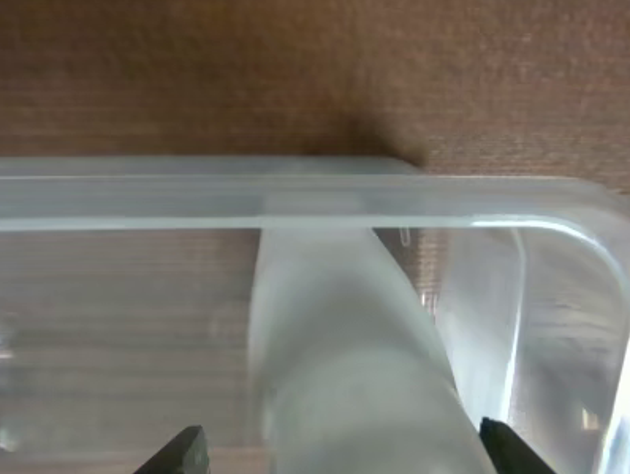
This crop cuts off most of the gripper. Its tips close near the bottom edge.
- In the approach direction, what's the distance between the fingertips and the container at x=37, y=281 (centimeters)?
- 8.3 cm.
- Where is the container at x=37, y=281 left-right relative to the gripper fingers, and how far (centimeters)?
- Left by 9.8 cm.
